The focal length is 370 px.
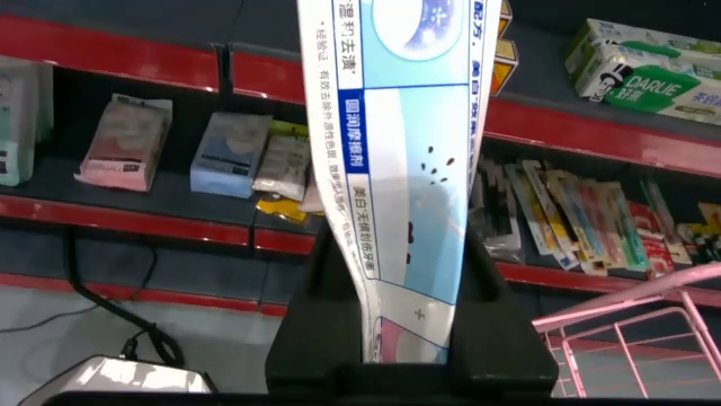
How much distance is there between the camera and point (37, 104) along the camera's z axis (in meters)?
0.715

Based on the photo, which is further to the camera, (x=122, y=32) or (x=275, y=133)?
(x=275, y=133)

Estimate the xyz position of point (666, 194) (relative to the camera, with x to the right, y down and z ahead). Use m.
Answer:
(0.815, -0.028, 0.958)

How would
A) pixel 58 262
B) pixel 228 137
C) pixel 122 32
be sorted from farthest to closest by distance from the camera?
pixel 58 262 → pixel 228 137 → pixel 122 32

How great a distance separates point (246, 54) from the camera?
1.234 feet

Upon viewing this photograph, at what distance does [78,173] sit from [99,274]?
1.403 ft

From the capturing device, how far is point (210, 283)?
1.081 meters

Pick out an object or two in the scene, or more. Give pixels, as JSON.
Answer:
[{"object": "pink wire cart", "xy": [631, 337]}, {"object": "tall white-and-blue package", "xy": [393, 147]}]

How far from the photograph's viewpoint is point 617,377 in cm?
124.1

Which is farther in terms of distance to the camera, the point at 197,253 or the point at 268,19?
the point at 197,253

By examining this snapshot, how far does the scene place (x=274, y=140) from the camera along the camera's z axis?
2.680 feet

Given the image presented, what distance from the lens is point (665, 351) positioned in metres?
1.158

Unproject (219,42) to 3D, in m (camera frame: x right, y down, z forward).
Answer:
(-0.137, -0.166, 0.378)

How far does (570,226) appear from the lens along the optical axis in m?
0.829

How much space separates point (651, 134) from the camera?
430mm

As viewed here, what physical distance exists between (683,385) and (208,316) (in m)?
1.583

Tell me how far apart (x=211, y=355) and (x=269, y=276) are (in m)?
0.282
